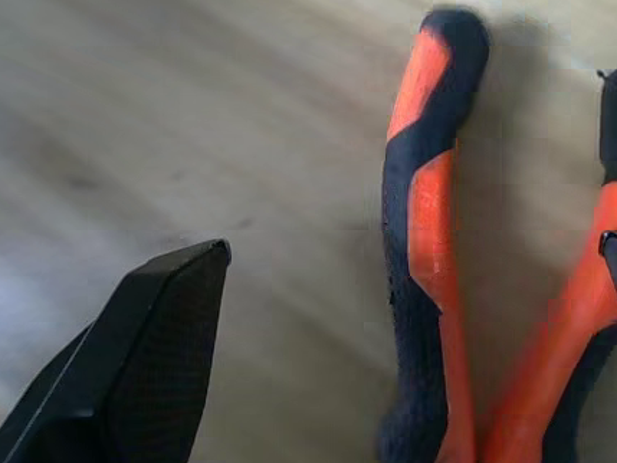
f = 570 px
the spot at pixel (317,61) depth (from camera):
0.136 meters.
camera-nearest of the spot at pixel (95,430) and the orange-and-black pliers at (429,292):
The spot at pixel (95,430).
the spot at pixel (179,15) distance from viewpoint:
0.144 meters.
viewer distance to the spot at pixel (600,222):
0.111 meters.
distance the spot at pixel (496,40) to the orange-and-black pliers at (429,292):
0.064 meters.
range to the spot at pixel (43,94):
0.148 meters.
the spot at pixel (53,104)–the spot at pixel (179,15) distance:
0.039 meters.
